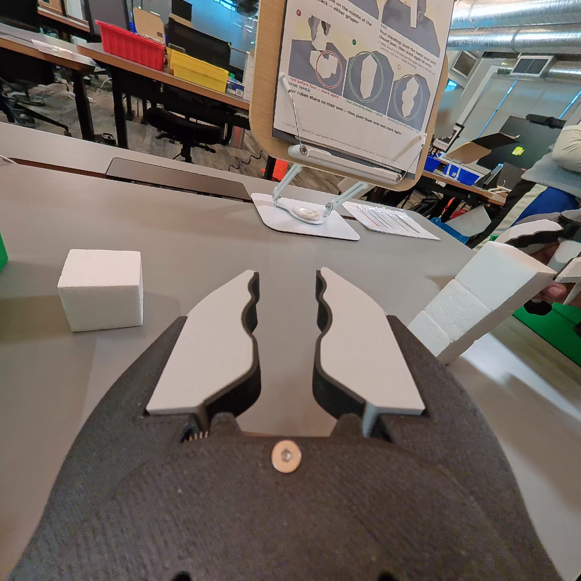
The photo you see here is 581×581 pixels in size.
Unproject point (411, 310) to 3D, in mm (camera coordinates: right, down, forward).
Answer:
(190, 31, 382)

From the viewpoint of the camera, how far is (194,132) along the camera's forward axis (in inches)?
69.38

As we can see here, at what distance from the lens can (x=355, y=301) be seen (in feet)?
0.330

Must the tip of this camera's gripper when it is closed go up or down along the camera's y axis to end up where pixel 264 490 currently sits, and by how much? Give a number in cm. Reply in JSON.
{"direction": "down", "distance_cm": 4.7}

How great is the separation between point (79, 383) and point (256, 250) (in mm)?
260

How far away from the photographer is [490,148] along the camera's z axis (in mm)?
2210

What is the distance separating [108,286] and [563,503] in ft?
1.390

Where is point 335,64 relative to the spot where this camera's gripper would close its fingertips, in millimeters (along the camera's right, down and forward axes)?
(64, -310, 202)

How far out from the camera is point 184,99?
1.507 meters

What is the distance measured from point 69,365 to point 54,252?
146 mm

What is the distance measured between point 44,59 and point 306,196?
1391mm

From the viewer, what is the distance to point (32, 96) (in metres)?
2.757

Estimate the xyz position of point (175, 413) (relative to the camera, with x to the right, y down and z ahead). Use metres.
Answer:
(-0.029, 0.031, 0.062)

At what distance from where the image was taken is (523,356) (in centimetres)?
37.9

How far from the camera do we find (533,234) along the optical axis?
0.262 metres

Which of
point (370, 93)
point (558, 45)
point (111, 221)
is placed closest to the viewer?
point (111, 221)

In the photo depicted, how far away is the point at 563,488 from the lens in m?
0.225

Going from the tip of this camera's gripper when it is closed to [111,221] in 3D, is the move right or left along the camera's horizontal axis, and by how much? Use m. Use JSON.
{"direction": "left", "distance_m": 0.235}

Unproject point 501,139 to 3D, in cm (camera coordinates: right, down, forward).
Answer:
(178.9, -127.4, 206.4)

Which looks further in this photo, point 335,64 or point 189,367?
point 335,64

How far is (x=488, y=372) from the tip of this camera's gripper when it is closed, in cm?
34.0

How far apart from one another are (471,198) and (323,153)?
305.6 centimetres

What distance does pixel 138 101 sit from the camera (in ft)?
12.299

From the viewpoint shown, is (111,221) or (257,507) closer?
(257,507)

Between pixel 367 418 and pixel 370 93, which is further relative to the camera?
pixel 370 93

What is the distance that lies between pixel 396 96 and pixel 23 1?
2.714 metres

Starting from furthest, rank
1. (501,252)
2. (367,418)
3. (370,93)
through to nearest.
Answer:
1. (370,93)
2. (501,252)
3. (367,418)
